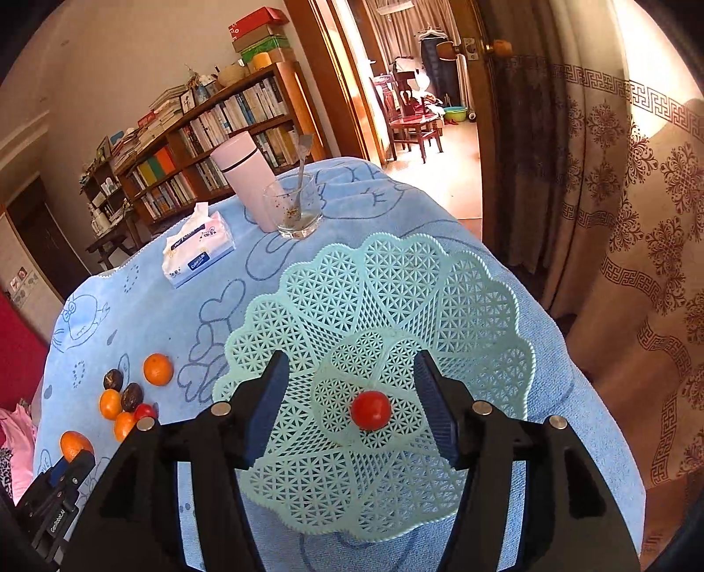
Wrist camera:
[INFO] the surface at (122, 237) / the surface at (374, 146) distance: 2979 mm.
[INFO] depth of the surface at (371, 414): 161 mm.
[INFO] the surface at (254, 414) to the surface at (371, 414) dist: 107 mm.
[INFO] distance camera to the surface at (374, 56): 2954 mm.
[INFO] farther from camera (the surface at (302, 118) vs the surface at (122, 237)): The surface at (122, 237).
